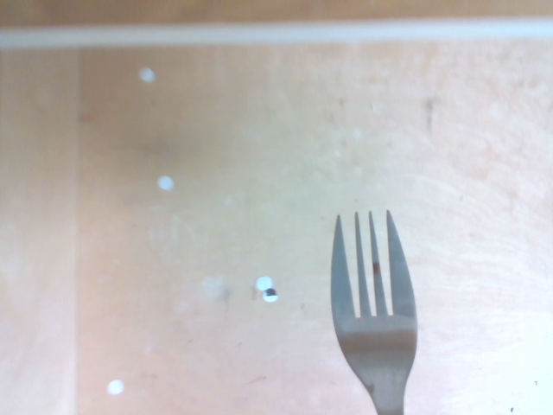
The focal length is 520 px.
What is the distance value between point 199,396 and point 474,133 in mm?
217

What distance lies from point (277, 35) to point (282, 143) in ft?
0.203

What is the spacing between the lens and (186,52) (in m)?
0.305

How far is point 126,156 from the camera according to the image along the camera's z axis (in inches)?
12.01

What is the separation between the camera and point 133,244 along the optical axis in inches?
11.96

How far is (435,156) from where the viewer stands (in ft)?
0.990

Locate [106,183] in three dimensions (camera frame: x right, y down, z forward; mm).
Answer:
(-99, -11, 305)

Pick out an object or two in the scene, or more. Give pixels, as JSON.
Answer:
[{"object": "fork", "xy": [374, 319]}]

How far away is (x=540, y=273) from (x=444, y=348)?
6.9 cm

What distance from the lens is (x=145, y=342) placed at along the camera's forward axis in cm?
30.2

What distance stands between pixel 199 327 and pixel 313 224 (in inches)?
3.48

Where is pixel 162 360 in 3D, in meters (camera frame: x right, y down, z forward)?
(-0.066, 0.090, 0.302)

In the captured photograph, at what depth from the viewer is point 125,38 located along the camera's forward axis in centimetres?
30.4

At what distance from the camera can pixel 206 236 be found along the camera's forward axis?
0.303 meters

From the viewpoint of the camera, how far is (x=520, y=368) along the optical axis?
298 millimetres
